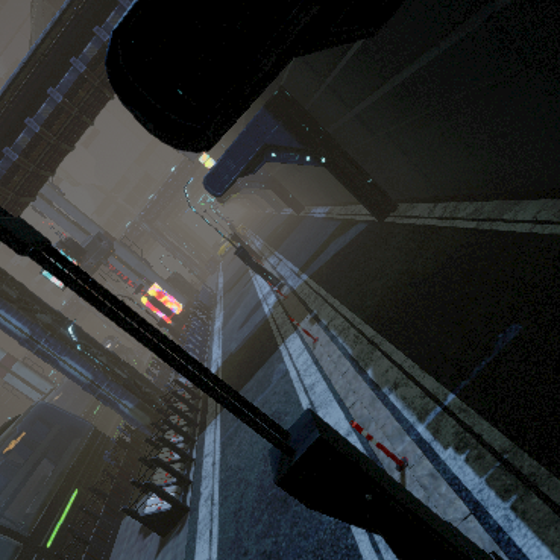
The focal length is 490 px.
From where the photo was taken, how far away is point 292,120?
14746 millimetres

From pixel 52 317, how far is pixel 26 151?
721cm

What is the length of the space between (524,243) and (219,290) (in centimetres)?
3429

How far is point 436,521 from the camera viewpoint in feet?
11.7

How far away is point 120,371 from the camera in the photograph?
22.5m

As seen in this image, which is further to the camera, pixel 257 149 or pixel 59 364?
pixel 59 364

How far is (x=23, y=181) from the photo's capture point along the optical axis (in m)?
19.2

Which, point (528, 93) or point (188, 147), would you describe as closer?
point (188, 147)

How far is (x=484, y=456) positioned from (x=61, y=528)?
14960 millimetres

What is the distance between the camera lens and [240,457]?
1094 centimetres

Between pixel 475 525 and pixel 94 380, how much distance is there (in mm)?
18135

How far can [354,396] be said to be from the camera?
867 centimetres

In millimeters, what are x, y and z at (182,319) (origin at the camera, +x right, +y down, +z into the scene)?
(-7020, 3017, 34978)

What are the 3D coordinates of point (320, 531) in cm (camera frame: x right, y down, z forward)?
(59, 362, 654)

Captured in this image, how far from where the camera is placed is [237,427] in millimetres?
12644

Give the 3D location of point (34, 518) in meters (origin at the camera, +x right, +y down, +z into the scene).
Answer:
(-9.14, 8.88, 16.96)

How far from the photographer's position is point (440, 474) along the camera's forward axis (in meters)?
5.61

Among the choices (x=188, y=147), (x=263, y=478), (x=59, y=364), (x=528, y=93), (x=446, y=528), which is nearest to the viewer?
(x=188, y=147)

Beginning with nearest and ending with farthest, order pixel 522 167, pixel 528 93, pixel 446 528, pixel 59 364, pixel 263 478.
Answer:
pixel 446 528 < pixel 528 93 < pixel 522 167 < pixel 263 478 < pixel 59 364

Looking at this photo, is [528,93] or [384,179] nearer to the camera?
[528,93]

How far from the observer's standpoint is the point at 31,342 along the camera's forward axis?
63.6ft

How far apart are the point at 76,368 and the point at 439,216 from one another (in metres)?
15.3

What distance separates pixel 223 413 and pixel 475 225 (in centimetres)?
895
